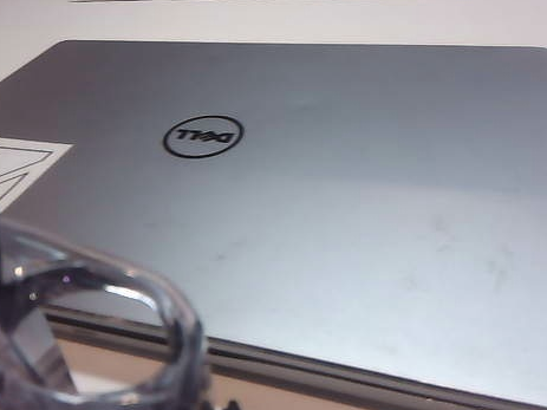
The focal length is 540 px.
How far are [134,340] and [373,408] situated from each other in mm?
81

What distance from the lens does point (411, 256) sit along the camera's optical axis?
0.185 metres

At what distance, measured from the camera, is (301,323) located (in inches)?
6.56

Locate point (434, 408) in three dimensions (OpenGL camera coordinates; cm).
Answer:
(4.5, -5.7, -15.2)

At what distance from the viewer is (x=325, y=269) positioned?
0.602 feet

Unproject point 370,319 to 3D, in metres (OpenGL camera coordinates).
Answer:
(0.030, -0.035, -0.166)

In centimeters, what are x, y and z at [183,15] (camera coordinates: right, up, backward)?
(-7.9, 16.5, -47.0)

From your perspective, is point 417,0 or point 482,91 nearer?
point 482,91

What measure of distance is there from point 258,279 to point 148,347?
4.4cm

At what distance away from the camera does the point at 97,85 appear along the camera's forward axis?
1.050 feet

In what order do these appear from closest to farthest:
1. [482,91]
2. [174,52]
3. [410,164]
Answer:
1. [410,164]
2. [482,91]
3. [174,52]

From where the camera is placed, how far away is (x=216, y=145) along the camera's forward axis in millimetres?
253

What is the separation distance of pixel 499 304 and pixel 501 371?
2.4 cm

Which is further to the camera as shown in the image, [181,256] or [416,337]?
[181,256]

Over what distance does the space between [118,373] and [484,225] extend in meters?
0.138

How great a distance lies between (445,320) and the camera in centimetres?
16.3

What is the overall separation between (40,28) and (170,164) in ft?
1.068

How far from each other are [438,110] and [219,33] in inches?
9.00

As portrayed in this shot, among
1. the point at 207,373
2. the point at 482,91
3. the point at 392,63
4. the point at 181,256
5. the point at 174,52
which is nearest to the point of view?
the point at 207,373

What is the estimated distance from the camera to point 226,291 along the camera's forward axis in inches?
7.09

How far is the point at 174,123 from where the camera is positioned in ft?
0.897

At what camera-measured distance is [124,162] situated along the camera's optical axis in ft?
0.816

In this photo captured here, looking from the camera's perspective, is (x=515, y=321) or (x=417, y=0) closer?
(x=515, y=321)
